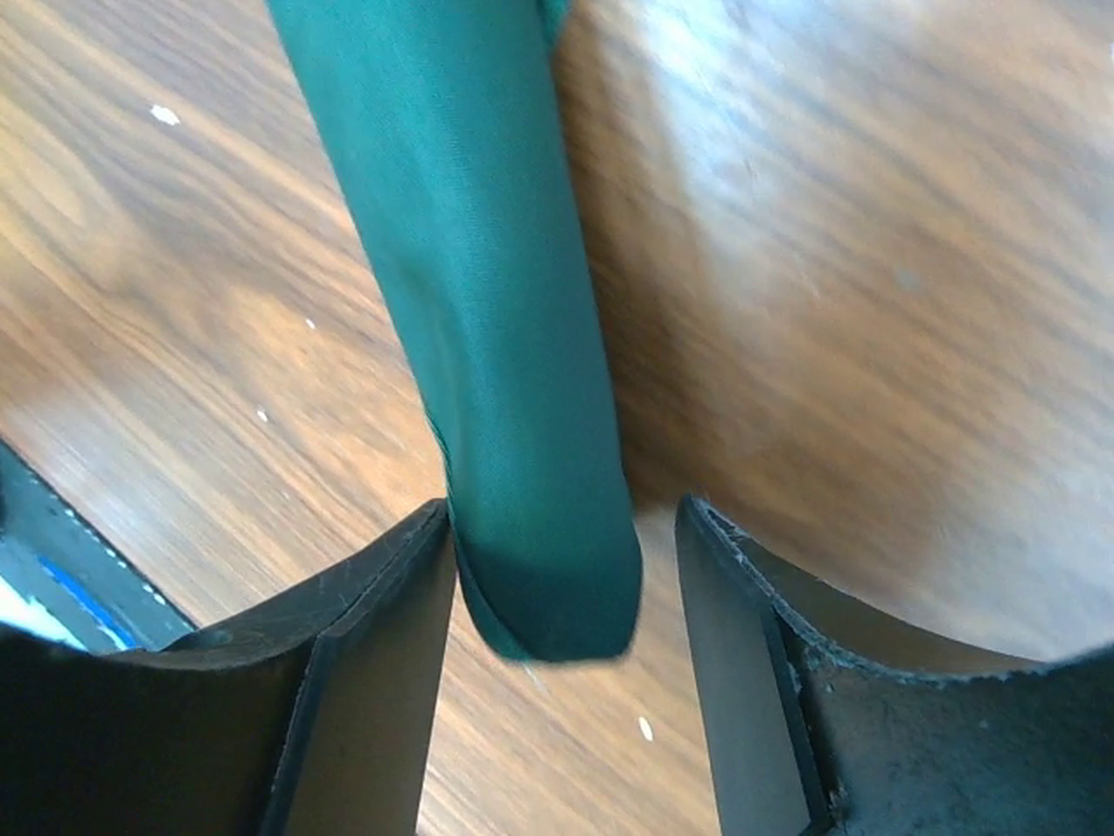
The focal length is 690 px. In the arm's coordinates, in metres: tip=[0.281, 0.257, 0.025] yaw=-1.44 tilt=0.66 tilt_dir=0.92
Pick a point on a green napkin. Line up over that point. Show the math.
Green napkin: pixel (430, 100)
Spot straight below the gripper: (564, 511)
Gap right in the picture ≈ -0.014 m
Gap up in the picture ≈ 0.080 m
Picture right, in the arm's axes = (cos(yaw), sin(yaw)) = (cos(-1.44), sin(-1.44)) = (0.130, -0.991)
Picture up, in the arm's axes = (-sin(yaw), cos(yaw)) = (0.991, 0.130)
Move = gap right × picture right + gap up × picture up = -0.014 × (0.130, -0.991) + 0.080 × (0.991, 0.130) = (0.077, 0.024) m
Goal = tip + move = (0.281, 0.257) + (0.077, 0.024) = (0.358, 0.281) m
Distance to move = √(0.077² + 0.024²) = 0.081 m
Lined up before the move (within 0.02 m)? 0.081 ≥ 0.02, so no
